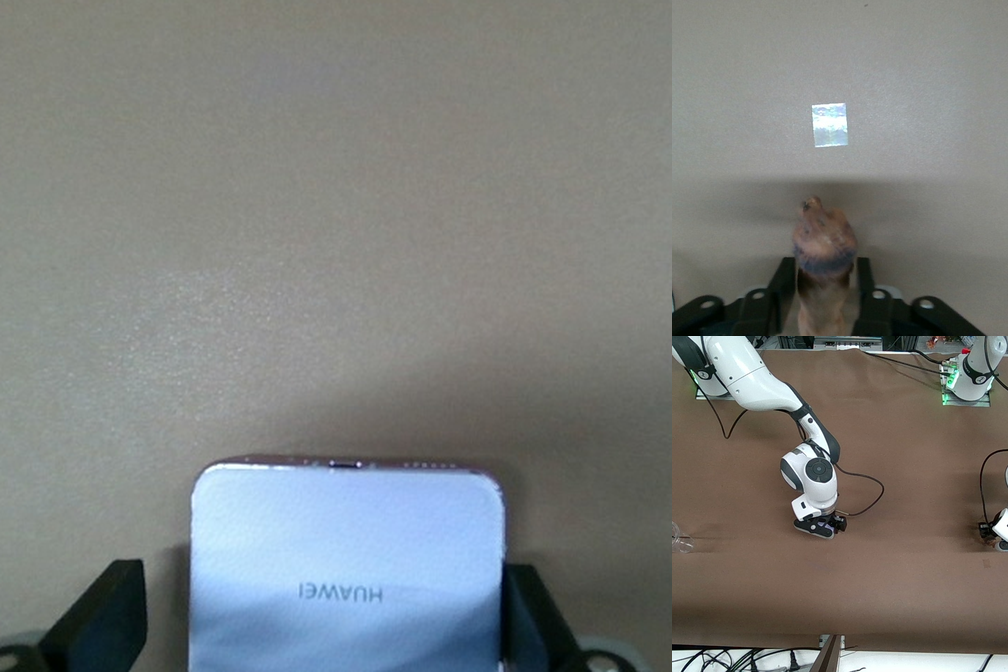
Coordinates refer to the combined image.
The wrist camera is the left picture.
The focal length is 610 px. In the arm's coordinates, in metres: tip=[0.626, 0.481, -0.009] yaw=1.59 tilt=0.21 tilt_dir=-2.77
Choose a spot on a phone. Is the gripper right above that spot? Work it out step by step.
Phone: pixel (346, 601)
Going straight down, the gripper lands at: (330, 579)
Error right in the image ≈ 0.007 m
Error up in the image ≈ 0.001 m
Image right, in the arm's axes = (cos(yaw), sin(yaw)) = (cos(1.59), sin(1.59)) = (-0.019, 1.000)
Image up, in the arm's axes = (-sin(yaw), cos(yaw)) = (-1.000, -0.019)
Move = error right * image right + error up * image up = 0.007 * (-0.019, 1.000) + 0.001 * (-1.000, -0.019) = (-0.001, 0.007) m
Goal = tip + move = (0.626, 0.481) + (-0.001, 0.007) = (0.625, 0.488) m
Length of the move = sqrt((-0.001)^2 + 0.007^2) = 0.007 m
Lined up (within 0.02 m)? 0.007 < 0.02, so yes
